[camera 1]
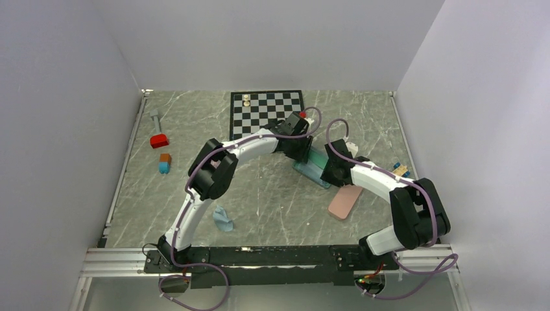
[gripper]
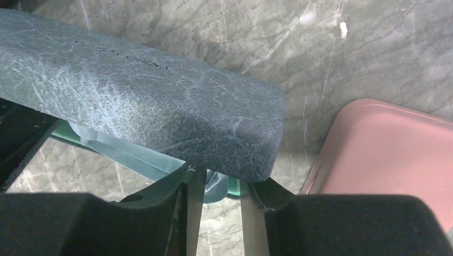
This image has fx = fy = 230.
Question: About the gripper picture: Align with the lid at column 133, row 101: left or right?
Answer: left

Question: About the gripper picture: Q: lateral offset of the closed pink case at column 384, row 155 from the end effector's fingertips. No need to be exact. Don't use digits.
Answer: eight centimetres right

